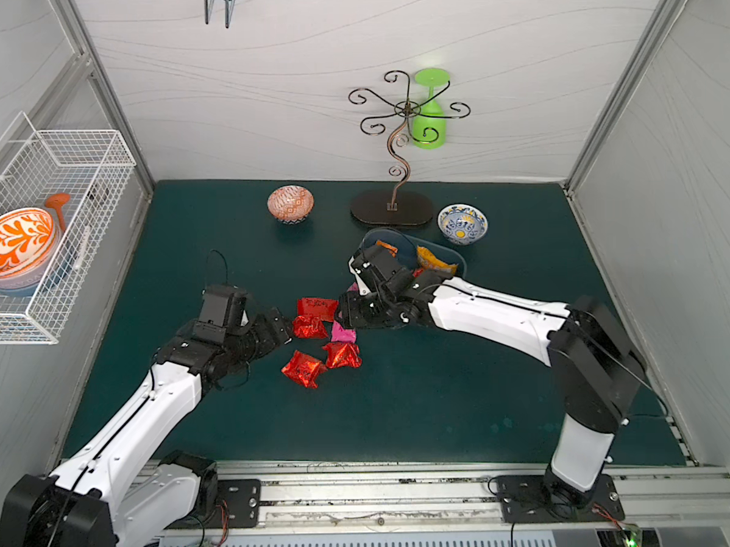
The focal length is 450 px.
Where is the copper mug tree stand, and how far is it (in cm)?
(391, 208), 117.1 cm
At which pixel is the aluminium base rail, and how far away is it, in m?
(379, 494), 0.764 m
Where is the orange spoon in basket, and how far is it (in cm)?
(59, 200), 76.0 cm
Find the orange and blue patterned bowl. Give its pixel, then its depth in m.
(290, 203), 1.177 m
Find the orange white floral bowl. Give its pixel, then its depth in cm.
(13, 250), 65.3 cm
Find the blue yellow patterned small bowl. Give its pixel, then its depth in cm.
(466, 224), 113.5 cm
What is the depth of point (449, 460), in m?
0.807
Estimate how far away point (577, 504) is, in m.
0.658
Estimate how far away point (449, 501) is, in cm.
76.7
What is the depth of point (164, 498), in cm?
56.5
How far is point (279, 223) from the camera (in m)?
1.119
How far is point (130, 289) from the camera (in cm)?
103.7
